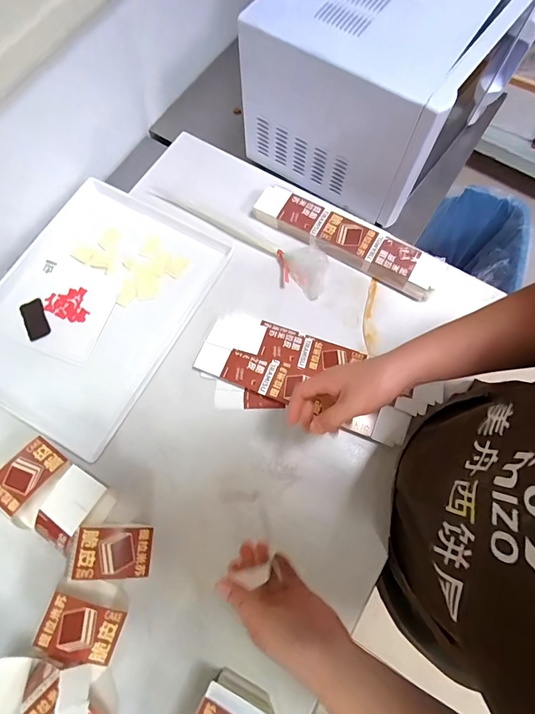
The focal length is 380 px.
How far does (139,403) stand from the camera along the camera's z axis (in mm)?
627

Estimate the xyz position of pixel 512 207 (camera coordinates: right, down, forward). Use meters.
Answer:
(0.704, -0.428, 1.102)

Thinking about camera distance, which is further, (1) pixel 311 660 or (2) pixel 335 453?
(2) pixel 335 453

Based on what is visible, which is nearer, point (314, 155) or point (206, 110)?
point (314, 155)

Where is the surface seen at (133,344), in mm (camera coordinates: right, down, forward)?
(-228, -22, 653)

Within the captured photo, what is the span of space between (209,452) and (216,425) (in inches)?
1.72

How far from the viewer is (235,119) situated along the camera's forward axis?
85.5cm

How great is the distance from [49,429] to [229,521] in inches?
12.55

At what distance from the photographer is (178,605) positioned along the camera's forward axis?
0.54m

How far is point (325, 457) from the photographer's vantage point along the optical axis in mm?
591

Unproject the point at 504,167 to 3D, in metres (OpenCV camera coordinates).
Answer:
(1.028, -0.821, 1.661)

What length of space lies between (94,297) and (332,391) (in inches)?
18.16

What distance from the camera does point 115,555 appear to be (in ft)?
1.62

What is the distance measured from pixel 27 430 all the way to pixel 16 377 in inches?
3.68

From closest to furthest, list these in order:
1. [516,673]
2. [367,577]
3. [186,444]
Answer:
1. [516,673]
2. [367,577]
3. [186,444]

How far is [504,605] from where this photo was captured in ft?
0.87

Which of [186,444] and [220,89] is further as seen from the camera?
[220,89]

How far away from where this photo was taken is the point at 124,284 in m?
0.67

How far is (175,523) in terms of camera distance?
1.887ft

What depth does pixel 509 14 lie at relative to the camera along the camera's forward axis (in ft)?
1.81

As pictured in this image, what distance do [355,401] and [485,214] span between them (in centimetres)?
104.0

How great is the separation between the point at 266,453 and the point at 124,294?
36.7cm

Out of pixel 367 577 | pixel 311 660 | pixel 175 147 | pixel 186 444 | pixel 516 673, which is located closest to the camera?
pixel 516 673
